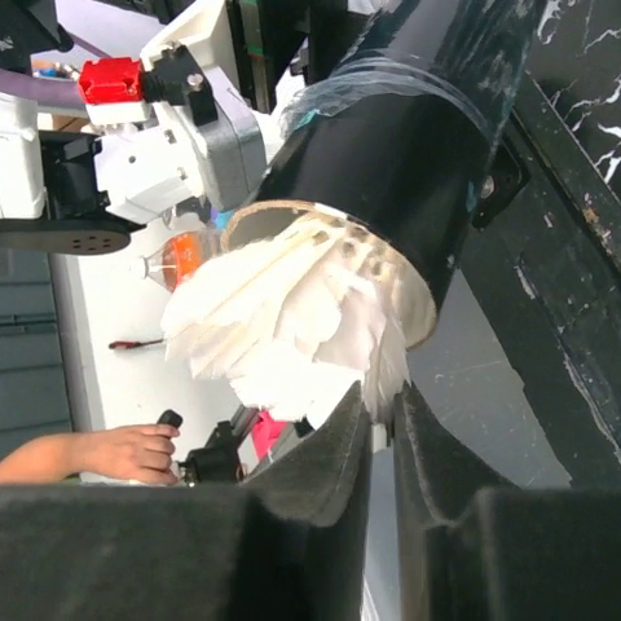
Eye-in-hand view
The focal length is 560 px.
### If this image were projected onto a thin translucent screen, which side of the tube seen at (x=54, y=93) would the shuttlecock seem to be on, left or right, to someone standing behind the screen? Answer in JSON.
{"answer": "left"}

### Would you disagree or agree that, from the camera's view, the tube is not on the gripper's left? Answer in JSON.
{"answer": "disagree"}

